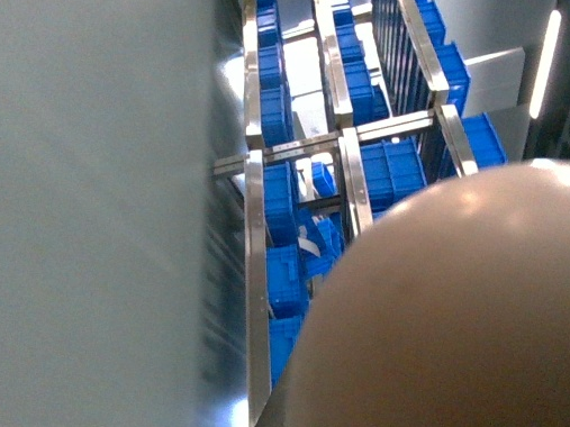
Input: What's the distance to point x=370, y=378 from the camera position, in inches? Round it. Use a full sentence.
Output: Point x=370, y=378 sits 3 inches from the camera.
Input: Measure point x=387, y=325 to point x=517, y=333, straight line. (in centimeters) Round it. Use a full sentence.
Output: The segment joining point x=387, y=325 and point x=517, y=333 has a length of 2 centimeters.
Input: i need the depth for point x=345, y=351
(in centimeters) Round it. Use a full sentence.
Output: Point x=345, y=351 is at a depth of 7 centimeters.
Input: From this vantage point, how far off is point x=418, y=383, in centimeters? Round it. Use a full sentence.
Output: The camera is separated from point x=418, y=383 by 6 centimeters.
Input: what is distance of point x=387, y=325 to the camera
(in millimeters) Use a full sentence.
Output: In camera coordinates, point x=387, y=325 has a depth of 71 millimeters.
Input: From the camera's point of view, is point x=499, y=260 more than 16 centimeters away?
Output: no
